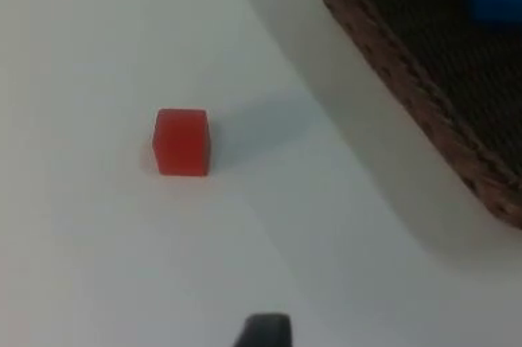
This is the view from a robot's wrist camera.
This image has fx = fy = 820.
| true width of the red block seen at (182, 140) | 31 mm |
